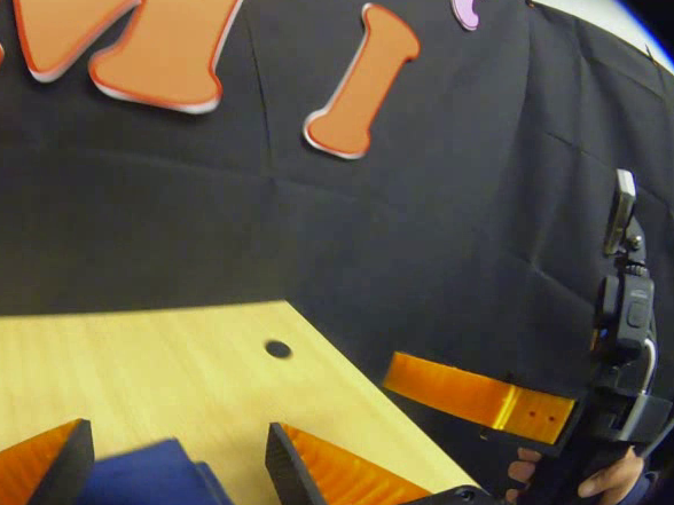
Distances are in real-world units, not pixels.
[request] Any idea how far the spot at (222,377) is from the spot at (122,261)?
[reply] 0.261m.
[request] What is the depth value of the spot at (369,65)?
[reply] 0.452m.
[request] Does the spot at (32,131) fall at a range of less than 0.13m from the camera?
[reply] No.
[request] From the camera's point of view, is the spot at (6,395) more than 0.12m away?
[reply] Yes.
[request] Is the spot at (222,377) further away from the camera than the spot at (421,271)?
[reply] No.
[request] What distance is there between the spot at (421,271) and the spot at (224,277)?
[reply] 0.429m.
